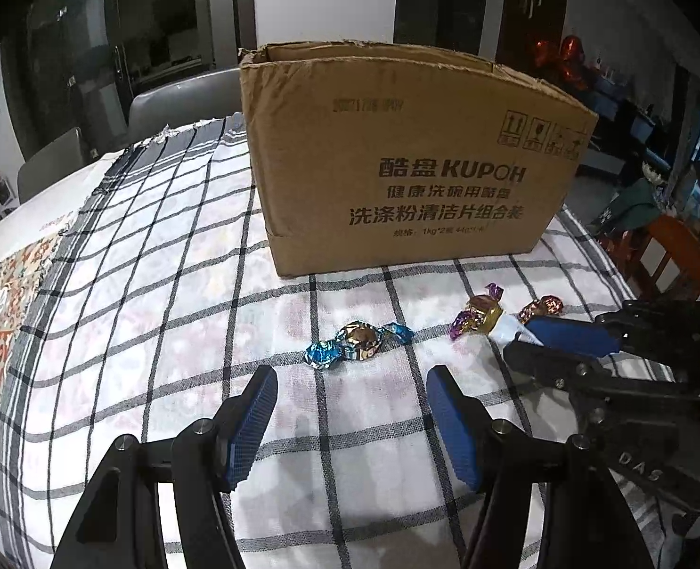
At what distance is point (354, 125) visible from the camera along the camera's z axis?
0.415ft

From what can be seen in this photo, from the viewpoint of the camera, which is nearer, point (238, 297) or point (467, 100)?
point (467, 100)

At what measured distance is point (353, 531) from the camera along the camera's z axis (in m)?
0.109

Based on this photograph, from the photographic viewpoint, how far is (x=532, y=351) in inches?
4.65

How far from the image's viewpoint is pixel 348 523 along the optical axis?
0.112m

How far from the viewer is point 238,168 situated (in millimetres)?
332

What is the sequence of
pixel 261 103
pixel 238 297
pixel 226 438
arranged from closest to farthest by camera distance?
pixel 226 438, pixel 261 103, pixel 238 297

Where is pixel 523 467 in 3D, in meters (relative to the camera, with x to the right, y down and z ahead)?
(0.046, 0.048, 0.055)

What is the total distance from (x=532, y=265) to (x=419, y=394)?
16.8 centimetres

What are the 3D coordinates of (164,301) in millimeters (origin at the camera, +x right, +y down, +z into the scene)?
(-149, 12, 198)

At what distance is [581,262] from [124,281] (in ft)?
1.518

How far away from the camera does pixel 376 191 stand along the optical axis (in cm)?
16.3

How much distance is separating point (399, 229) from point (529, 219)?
0.114 meters

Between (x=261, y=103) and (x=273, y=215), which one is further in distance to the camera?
(x=273, y=215)

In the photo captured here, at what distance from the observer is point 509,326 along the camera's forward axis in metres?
0.141

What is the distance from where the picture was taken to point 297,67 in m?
0.098

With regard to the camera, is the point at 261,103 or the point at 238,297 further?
the point at 238,297

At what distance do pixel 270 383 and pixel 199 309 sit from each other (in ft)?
0.383

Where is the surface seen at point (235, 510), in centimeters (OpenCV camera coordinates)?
(-6.3, 12.1, 11.2)

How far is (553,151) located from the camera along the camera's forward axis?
14.6 cm

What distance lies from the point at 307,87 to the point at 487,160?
0.369ft

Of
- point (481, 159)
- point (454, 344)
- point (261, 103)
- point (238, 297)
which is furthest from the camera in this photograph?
point (238, 297)

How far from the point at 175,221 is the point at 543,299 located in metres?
0.357
